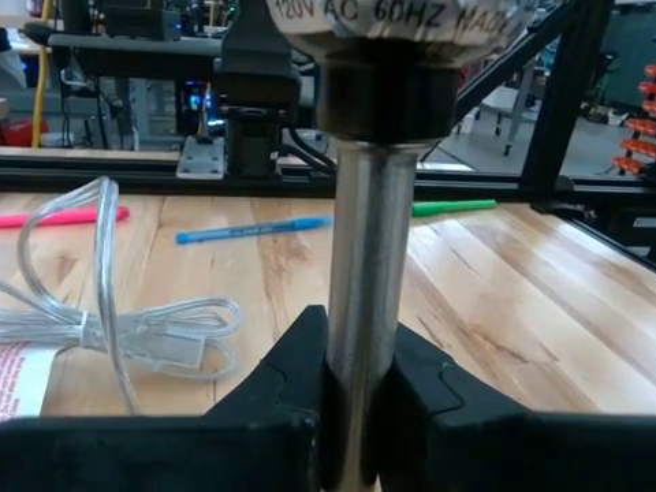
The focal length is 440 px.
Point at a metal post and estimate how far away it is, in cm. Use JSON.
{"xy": [376, 168], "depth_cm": 6.0}
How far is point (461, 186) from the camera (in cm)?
51.0
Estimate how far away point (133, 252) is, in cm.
32.9
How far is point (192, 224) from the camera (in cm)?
38.0
